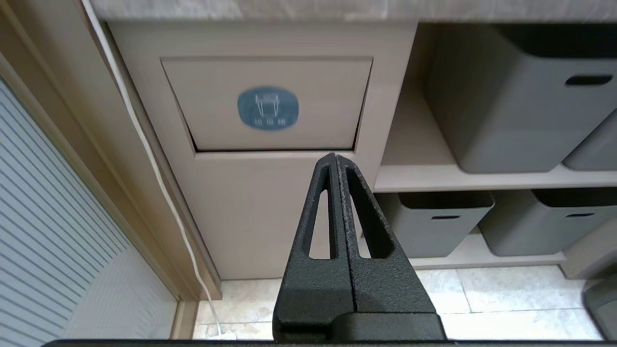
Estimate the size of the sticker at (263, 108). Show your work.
Physical span: about 9.8 cm
Endpoints: (237, 108), (298, 108)
Apparent span = 298 - 237 = 61 px
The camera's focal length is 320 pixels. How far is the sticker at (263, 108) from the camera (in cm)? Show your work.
Distance from the camera = focal length * physical span / apparent span = 320 * 9.8 / 61 = 51.4 cm
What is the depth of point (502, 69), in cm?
56.0
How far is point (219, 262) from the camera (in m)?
0.92
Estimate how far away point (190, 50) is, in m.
0.42
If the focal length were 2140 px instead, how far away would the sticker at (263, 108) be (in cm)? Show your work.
Distance from the camera = focal length * physical span / apparent span = 2140 * 9.8 / 61 = 343.8 cm
